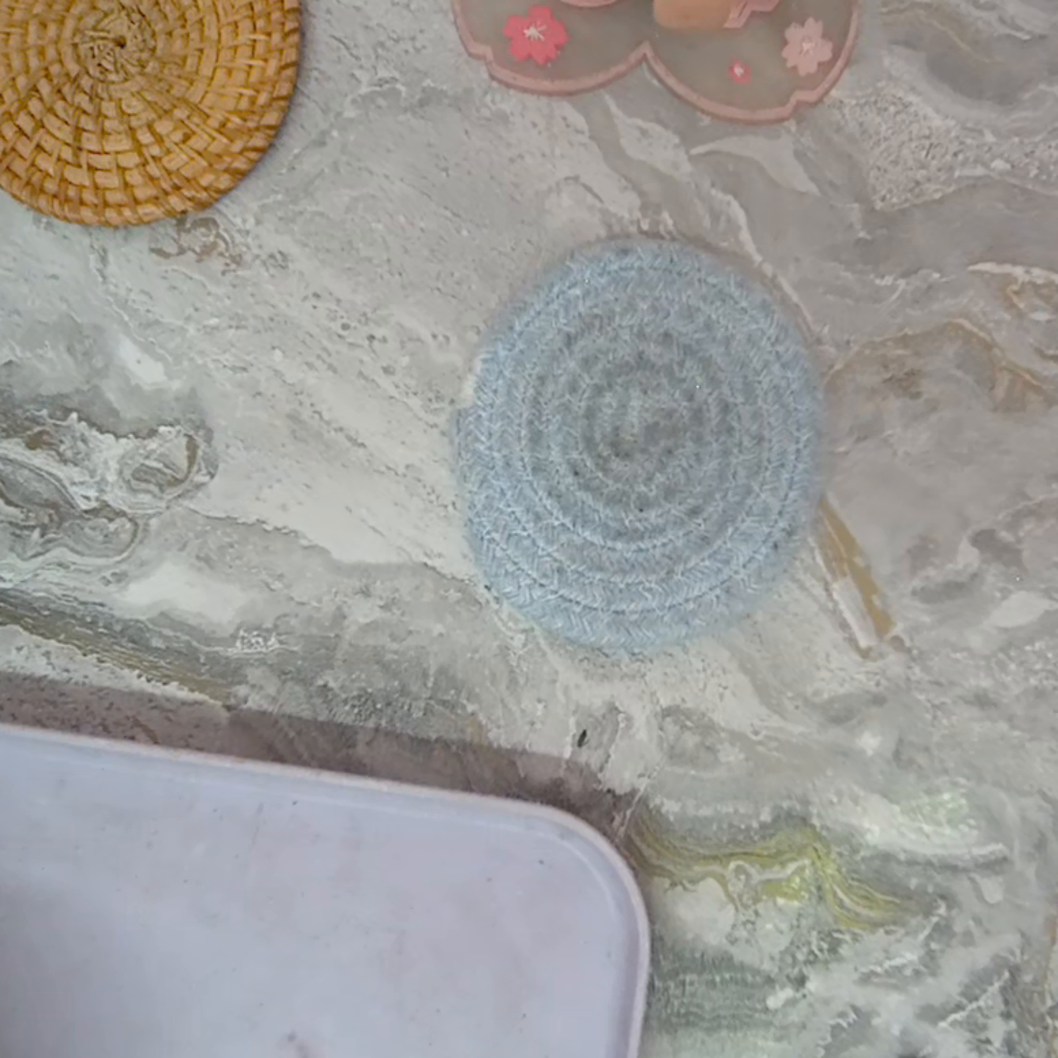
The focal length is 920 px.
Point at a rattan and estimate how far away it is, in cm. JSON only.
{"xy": [124, 3], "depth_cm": 27.1}
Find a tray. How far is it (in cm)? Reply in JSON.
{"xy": [34, 940], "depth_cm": 25.2}
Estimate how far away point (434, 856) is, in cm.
25.2
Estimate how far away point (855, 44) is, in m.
0.271
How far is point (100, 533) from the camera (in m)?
0.264
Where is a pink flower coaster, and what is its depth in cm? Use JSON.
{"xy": [561, 30], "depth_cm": 27.1}
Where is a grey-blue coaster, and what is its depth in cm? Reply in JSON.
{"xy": [642, 417], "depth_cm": 26.0}
